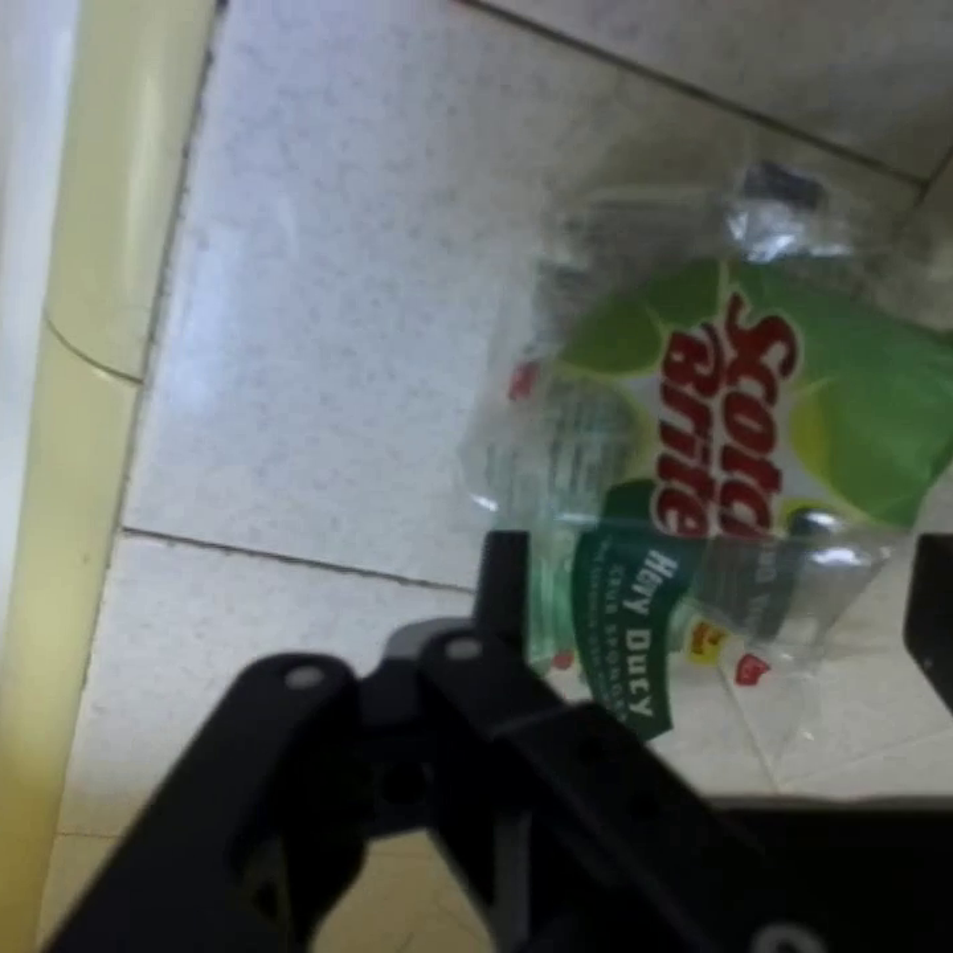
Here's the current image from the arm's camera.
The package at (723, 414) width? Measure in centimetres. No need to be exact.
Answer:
My estimate is 7 cm.
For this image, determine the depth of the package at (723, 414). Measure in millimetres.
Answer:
Depth: 145 mm.
